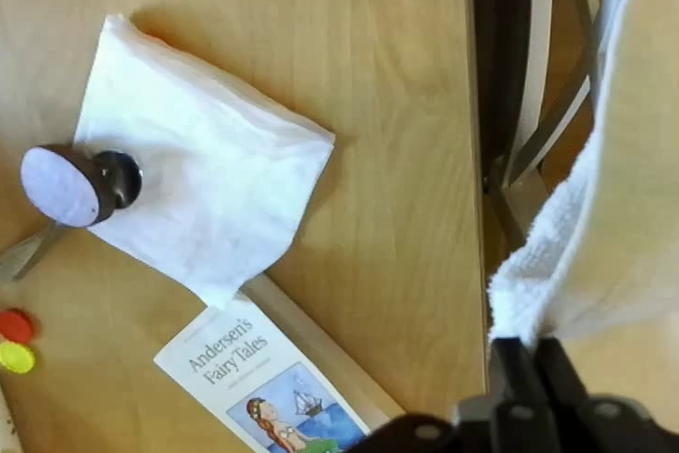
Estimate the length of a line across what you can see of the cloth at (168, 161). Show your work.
Real span ≈ 17.3 cm
Edge pixels: (81, 114), (296, 231)
Apparent span = sqrt((296 - 81)^2 + (231 - 114)^2) = 245 px
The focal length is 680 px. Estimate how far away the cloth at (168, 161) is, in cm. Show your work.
Depth = focal length * real span / apparent span = 680 * 17.3 / 245 = 48.0 cm
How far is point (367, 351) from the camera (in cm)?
54.3
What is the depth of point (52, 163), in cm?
47.6
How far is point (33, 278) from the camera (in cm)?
56.7
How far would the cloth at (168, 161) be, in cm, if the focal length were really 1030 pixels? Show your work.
Depth = focal length * real span / apparent span = 1030 * 17.3 / 245 = 72.7 cm
